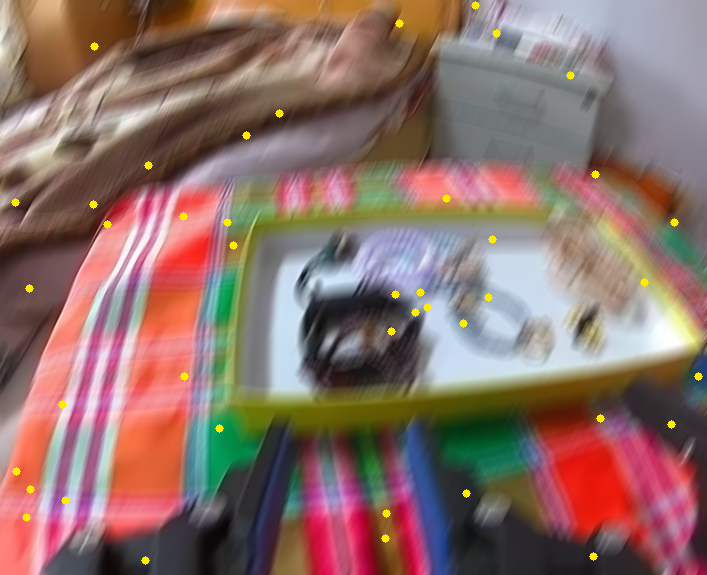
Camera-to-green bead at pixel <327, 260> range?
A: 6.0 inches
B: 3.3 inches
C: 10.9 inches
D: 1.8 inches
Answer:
C
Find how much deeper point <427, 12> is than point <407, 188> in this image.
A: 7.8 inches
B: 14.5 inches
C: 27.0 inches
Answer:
C
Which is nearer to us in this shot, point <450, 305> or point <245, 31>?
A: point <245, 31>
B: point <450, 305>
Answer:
B
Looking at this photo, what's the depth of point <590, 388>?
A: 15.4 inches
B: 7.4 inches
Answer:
B
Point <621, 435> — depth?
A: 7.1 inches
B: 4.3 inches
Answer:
A
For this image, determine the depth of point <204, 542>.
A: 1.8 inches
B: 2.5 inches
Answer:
B
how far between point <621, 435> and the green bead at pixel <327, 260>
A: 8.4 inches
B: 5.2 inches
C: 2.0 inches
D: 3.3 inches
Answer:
A
